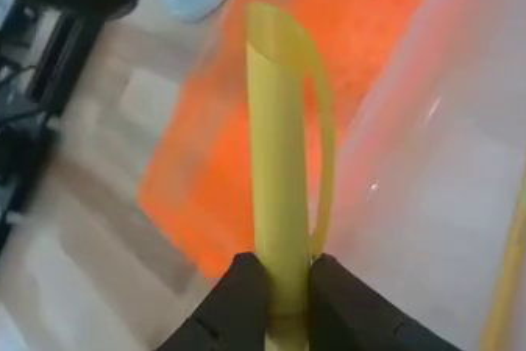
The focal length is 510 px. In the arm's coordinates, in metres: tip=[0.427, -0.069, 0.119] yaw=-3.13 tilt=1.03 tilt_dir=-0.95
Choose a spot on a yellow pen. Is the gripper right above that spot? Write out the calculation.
Yellow pen: pixel (275, 216)
Spot straight below the gripper: (489, 335)
Gap right in the picture ~ 0.008 m (measured parallel to the ground, though from here the point appears left of the landing spot)
Gap up in the picture ~ 0.009 m
Picture right, in the arm's axes = (cos(yaw), sin(yaw)) = (cos(-3.13), sin(-3.13)) = (-1.000, -0.012)
Picture up, in the arm's axes = (-sin(yaw), cos(yaw)) = (0.012, -1.000)
Move = gap right * picture right + gap up * picture up = 0.008 * (-1.000, -0.012) + 0.009 * (0.012, -1.000) = (-0.008, -0.009) m
New position = tip + move = (0.427, -0.069) + (-0.008, -0.009) = (0.419, -0.078) m
Distance to move = sqrt((-0.008)**2 + (-0.009)**2) = 0.012 m
Lined up (within 0.02 m)? 0.012 < 0.02, so yes
